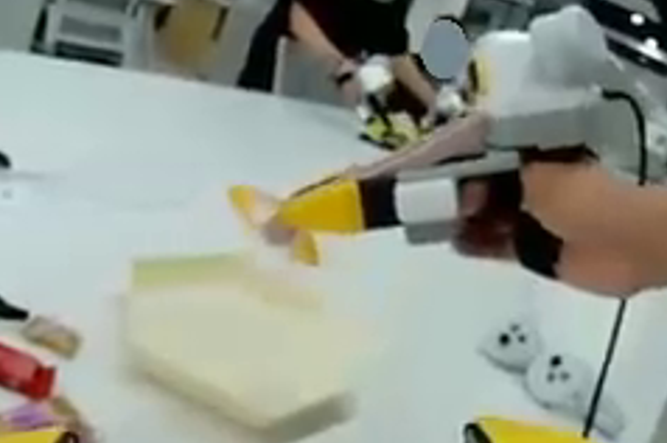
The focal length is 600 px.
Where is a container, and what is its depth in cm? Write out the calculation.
Location: (231, 349)
Edges: (125, 302), (354, 378)
Span in pixels = sqrt((354 - 125)^2 + (378 - 302)^2) = 241 px
True span ≈ 20.1 cm
Distance from the camera = focal length * true span / span in pixels = 600 * 20.1 / 241 = 50.0 cm
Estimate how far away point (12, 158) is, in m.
0.663
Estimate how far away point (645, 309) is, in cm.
98.2
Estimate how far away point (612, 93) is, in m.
0.295
